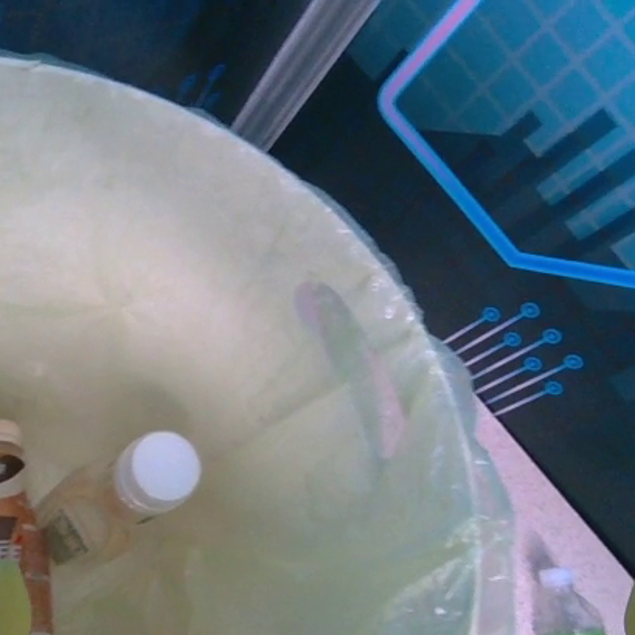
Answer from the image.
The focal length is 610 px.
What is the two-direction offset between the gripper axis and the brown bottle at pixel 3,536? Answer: left 7.5 inches, then down 6.9 inches
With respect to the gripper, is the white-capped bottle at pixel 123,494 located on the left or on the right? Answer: left
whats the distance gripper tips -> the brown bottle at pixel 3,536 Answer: approximately 12.9 inches
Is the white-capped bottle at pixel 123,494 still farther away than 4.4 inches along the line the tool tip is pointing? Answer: yes
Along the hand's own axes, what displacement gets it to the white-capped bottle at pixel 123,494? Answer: left 4.1 inches, then down 5.0 inches, then forward 7.2 inches
